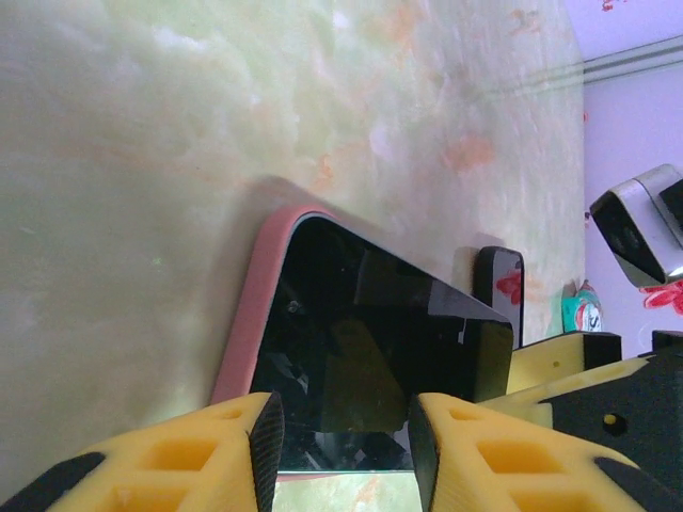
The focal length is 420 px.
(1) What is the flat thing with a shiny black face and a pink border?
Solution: It looks like a smartphone in a pink case.
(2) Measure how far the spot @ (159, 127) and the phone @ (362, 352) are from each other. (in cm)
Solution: About 8.6 centimetres.
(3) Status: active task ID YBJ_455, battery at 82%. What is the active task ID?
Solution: YBJ_455
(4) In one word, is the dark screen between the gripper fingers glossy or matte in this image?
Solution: Glossy
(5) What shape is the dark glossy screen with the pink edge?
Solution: Rectangle with rounded corners
